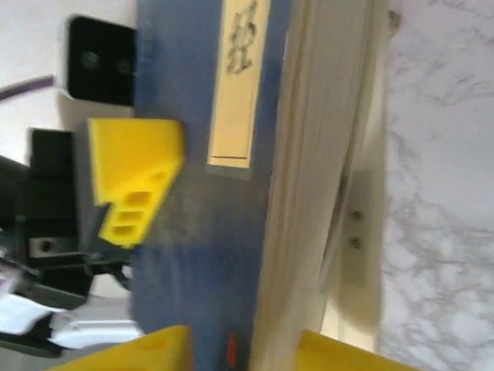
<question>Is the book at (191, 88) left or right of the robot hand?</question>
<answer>Left.</answer>
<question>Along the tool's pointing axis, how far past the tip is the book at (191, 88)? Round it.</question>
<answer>~2 in.</answer>
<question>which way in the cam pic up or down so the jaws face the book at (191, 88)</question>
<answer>Up.</answer>
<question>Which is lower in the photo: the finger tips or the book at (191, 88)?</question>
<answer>The finger tips.</answer>
